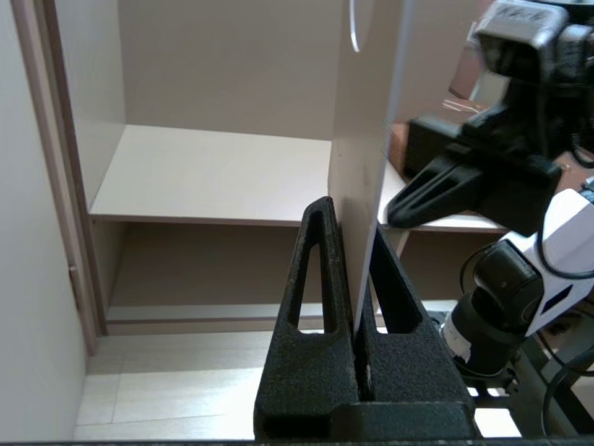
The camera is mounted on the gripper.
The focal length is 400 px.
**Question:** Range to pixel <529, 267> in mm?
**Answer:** 404

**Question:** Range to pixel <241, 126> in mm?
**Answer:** 1316

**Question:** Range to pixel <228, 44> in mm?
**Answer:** 1169

